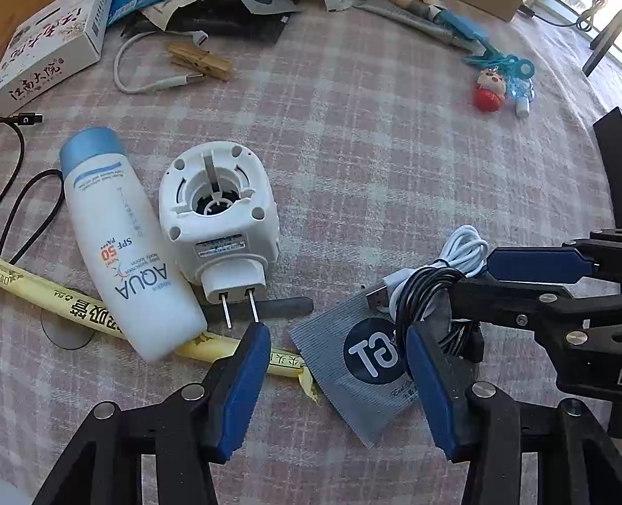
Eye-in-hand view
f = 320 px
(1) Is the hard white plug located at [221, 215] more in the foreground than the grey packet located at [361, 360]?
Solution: Yep.
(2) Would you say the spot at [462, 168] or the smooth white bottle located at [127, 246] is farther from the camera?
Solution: I'd go with the spot at [462, 168].
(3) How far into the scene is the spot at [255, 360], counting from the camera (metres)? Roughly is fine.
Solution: Approximately 0.10 metres.
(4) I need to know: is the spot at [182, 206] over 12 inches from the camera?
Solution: Nope.
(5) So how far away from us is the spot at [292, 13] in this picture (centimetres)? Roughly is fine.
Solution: Its depth is about 22 centimetres.
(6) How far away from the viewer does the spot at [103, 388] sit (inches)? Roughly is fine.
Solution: It's roughly 6 inches from the lens.
